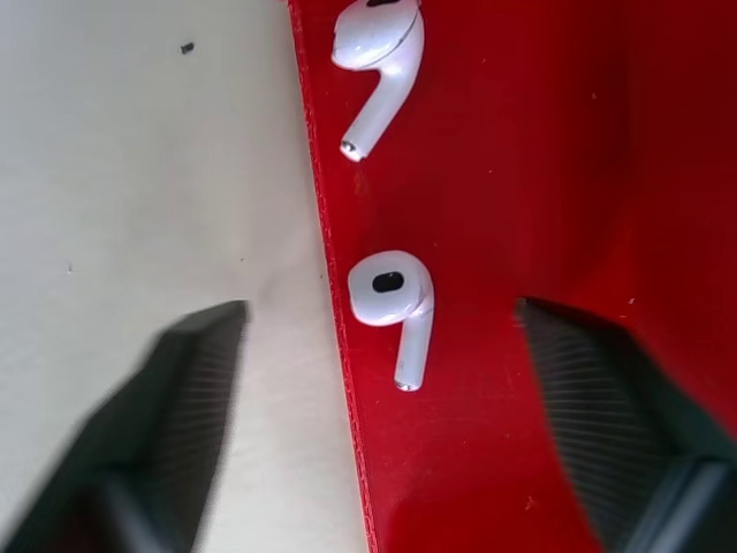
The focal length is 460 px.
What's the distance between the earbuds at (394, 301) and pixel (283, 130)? approx. 49 mm
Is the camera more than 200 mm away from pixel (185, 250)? no
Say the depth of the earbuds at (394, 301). approx. 91 mm
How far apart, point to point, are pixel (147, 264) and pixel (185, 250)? approx. 10 mm
